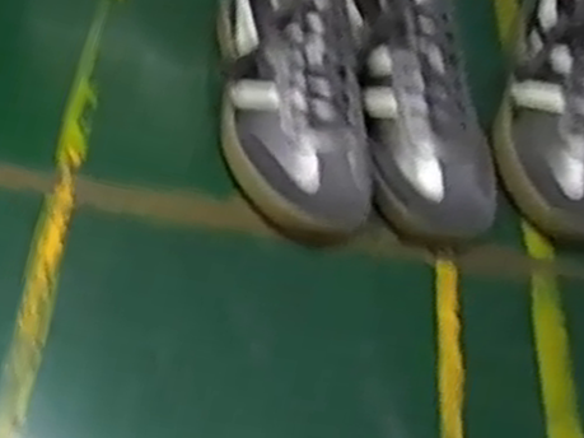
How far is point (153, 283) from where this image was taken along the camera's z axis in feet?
2.24

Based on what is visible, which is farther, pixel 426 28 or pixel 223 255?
pixel 426 28

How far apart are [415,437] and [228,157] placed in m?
0.26

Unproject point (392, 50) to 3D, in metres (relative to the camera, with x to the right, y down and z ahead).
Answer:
(0.068, -0.123, 0.783)

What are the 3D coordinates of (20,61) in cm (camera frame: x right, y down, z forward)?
(-23.7, -14.0, 85.3)

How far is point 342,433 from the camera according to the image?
63.8 centimetres

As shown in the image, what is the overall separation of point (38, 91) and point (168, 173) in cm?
21.1

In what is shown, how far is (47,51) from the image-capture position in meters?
0.86

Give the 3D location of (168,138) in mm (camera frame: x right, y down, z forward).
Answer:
(-130, -84, 1034)

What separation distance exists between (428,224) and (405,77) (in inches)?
4.38

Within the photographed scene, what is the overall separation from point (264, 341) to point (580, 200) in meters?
0.27

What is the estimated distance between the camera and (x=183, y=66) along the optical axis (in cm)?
102.8

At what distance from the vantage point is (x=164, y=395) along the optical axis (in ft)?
2.05

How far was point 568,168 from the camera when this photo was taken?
0.82 m

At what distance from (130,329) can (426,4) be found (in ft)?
1.12

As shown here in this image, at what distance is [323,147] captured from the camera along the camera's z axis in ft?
2.42

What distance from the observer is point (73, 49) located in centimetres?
86.0

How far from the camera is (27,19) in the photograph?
861 millimetres

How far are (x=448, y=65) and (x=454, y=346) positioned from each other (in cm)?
21.3
